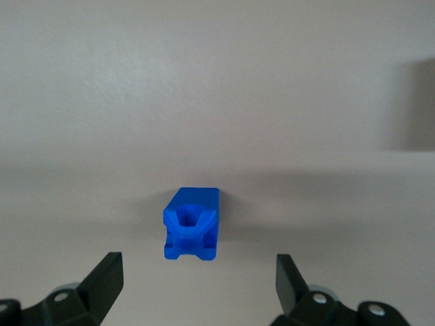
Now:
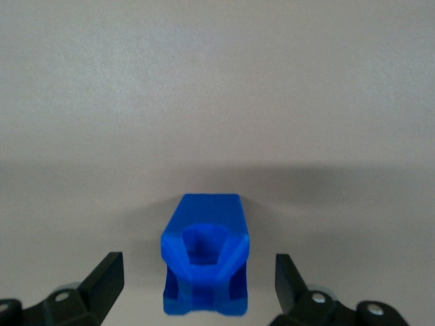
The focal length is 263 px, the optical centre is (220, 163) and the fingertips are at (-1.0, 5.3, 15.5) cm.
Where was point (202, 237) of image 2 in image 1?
[189, 212]
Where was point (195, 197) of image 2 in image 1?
[188, 189]
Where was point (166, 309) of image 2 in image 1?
[166, 254]
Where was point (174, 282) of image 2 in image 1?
[170, 237]
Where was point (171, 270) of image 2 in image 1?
[169, 230]
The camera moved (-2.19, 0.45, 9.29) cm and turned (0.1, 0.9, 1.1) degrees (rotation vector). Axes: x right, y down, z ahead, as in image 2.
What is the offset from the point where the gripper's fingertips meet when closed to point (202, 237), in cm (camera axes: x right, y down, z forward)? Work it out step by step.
In image 1: (189, 212)
Lens distortion: small
With the camera's turn undone = (189, 212) rotated by (-0.1, -0.9, -1.1) degrees = (186, 213)
Parallax in y = 213 - 237 = -24 px
Pixels from centre = 213 - 163 = 50 px
Depth = (focal length × move down - pixels from centre × move ahead) / parallax = (263 × 0.45 - 50 × 9.29) / (-24) = (118.35 - 464.5) / (-24) = -346.15 / (-24) = 14.4 cm
Right of the camera = (x - centre x) × depth / focal length = (202 - 220) × 14.4 / 263 = -1.0 cm
Down from the camera = (y - centre y) × depth / focal length = (237 - 163) × 14.4 / 263 = 4.1 cm
Offset = (right, down, depth) - fingertips = (-1.0, 4.1, 14.4) - (-1.0, 5.3, 15.5) = (0.0, -1.2, -1.1) cm
Between the fingers? maybe
